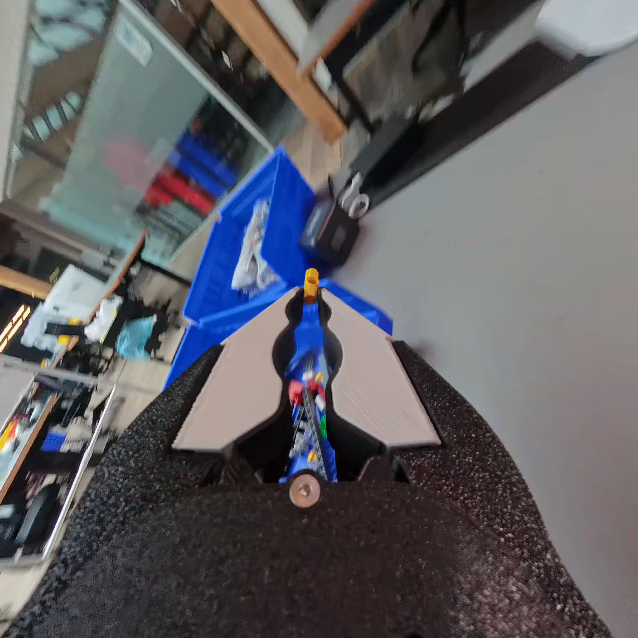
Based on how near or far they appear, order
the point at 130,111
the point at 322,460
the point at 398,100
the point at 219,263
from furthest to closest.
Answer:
the point at 130,111, the point at 398,100, the point at 219,263, the point at 322,460

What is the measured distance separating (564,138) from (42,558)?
2392 mm

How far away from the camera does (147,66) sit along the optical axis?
295.1cm

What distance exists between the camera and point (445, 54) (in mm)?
1730

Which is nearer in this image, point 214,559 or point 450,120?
point 214,559

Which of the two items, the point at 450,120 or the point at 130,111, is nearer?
the point at 450,120

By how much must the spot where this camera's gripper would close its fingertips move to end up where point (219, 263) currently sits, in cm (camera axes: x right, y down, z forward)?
(-19.8, -9.7, 38.3)

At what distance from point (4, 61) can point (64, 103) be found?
1.679 ft

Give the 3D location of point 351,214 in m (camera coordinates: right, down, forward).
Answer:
(0.048, -0.154, 0.395)

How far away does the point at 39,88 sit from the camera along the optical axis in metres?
3.201

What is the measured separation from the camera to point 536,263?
0.211 meters

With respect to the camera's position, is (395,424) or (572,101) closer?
(395,424)

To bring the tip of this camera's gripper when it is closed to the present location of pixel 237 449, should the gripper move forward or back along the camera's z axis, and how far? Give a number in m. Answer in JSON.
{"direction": "back", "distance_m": 0.090}

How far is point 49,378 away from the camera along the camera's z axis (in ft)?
8.767

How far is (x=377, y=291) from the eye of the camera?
1.025 feet

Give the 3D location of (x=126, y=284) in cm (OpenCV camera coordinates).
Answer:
(-206.3, -37.3, 287.3)

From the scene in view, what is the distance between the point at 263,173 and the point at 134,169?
15.460 ft

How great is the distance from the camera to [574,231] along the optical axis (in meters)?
0.201

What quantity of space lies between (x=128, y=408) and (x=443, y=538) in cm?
393.6

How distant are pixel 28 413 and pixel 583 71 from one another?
3037 mm

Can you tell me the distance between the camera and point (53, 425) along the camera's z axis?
197.8 cm

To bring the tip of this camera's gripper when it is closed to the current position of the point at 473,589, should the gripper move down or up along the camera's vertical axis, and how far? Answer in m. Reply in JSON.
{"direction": "down", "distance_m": 0.055}

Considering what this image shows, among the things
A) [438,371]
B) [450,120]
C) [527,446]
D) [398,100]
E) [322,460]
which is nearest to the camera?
[527,446]

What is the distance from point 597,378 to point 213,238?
58.3 cm

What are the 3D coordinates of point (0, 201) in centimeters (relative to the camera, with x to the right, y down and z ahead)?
(-517.1, -191.0, 434.1)

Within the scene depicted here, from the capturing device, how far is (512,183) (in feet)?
0.831

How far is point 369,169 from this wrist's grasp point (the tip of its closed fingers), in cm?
31.6
